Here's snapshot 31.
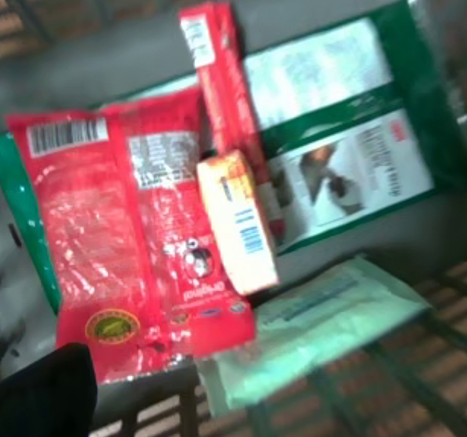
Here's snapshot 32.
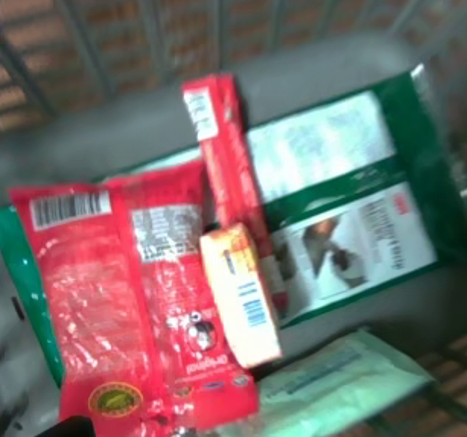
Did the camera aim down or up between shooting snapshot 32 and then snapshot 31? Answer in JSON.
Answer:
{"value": "down"}
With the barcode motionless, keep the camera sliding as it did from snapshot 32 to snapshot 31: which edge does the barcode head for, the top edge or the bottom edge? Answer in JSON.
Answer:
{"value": "the top edge"}
